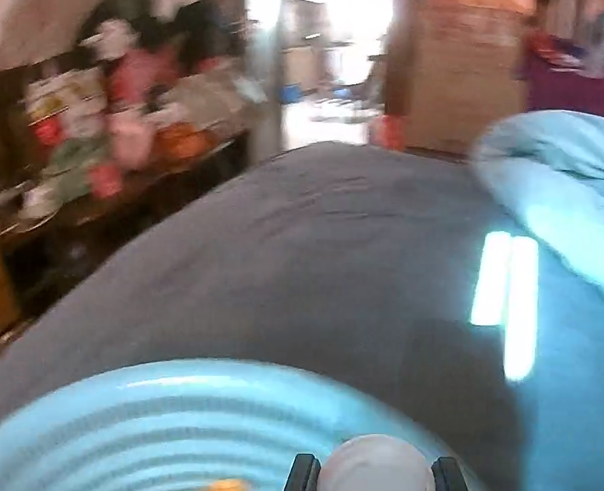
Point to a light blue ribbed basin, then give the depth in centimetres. 43,477, 23.6 cm
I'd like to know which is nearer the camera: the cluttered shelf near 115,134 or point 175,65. The cluttered shelf near 115,134.
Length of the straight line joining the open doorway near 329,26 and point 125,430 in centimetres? ~432.9 cm.
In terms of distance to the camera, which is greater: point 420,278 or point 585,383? Point 420,278.
